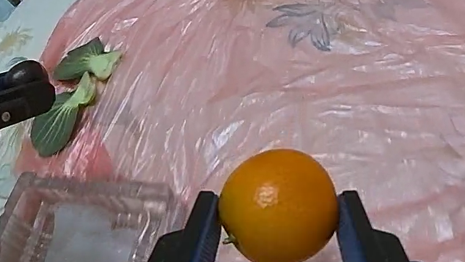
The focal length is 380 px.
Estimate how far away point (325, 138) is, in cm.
25.2
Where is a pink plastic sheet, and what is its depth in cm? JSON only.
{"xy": [411, 66], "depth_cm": 28.8}
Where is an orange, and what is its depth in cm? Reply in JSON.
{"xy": [279, 204], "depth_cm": 10.3}
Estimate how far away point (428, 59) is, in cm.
29.1
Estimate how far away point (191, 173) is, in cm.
25.1
